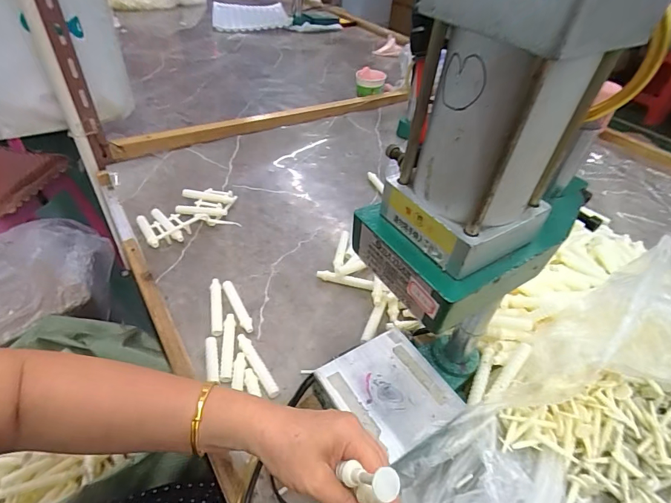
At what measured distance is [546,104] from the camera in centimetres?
16.5

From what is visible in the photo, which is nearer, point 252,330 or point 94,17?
point 252,330

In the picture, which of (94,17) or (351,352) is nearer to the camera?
(351,352)

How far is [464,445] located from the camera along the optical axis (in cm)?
39.8

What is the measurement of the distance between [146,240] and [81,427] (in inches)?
14.72

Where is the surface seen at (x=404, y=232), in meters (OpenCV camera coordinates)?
(0.044, -0.012, 0.243)

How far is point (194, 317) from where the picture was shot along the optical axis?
0.524 m

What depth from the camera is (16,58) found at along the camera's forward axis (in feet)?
1.914

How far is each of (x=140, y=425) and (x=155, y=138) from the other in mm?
639

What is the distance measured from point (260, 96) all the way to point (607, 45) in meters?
0.993

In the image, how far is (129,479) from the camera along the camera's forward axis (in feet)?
1.735

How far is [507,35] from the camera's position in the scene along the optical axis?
148mm

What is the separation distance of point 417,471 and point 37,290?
78.1cm

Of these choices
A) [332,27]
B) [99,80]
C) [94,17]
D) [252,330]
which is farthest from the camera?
[332,27]

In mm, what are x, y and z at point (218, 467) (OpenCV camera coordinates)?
(-113, 209, 367)

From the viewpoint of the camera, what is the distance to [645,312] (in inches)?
16.49

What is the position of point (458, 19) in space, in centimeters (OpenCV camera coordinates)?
(5.3, -10.0, 16.5)

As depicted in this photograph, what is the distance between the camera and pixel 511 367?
1.450 feet

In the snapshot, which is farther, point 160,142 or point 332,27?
point 332,27

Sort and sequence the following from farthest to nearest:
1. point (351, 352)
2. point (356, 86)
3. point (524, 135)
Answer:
point (356, 86)
point (351, 352)
point (524, 135)

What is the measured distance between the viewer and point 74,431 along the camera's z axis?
0.961ft

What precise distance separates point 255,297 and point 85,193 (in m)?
0.967

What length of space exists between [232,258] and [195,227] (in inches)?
4.08
